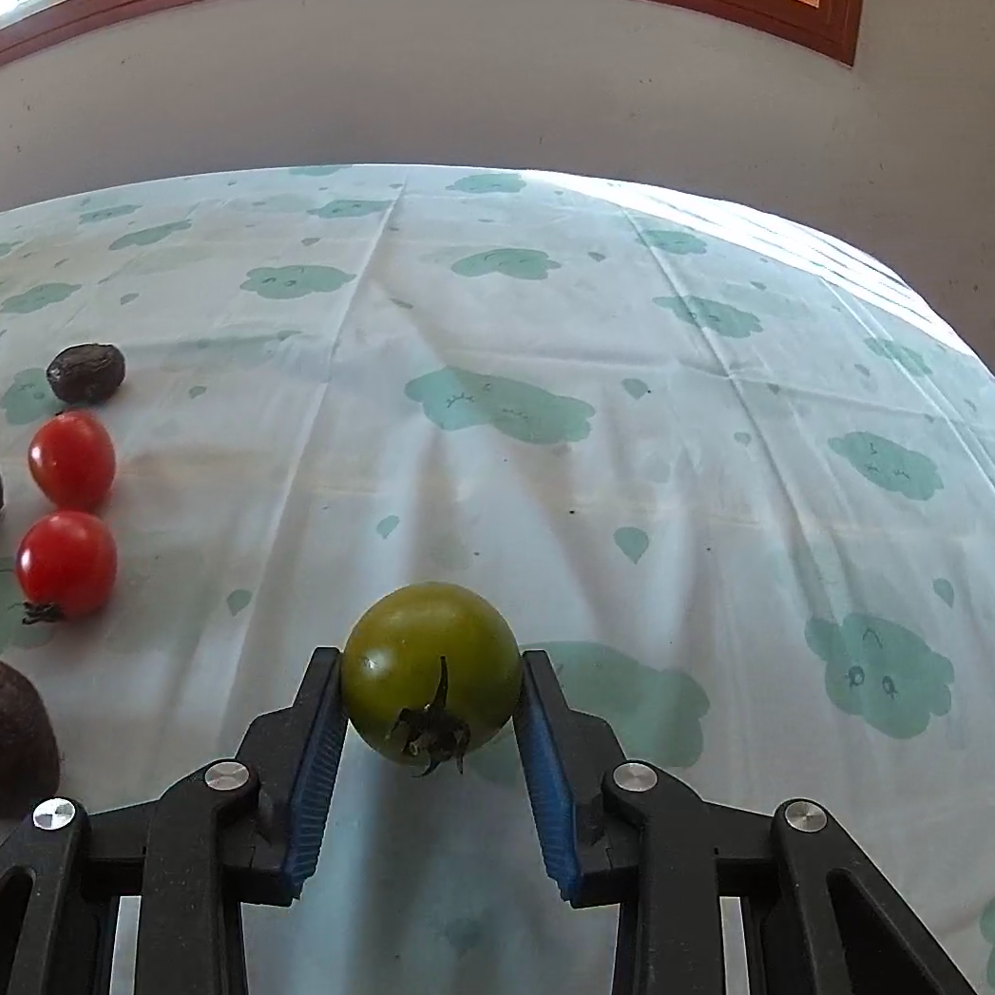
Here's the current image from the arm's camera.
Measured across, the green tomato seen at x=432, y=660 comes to 3.5 centimetres.
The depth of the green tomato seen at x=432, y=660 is 9.9 centimetres.
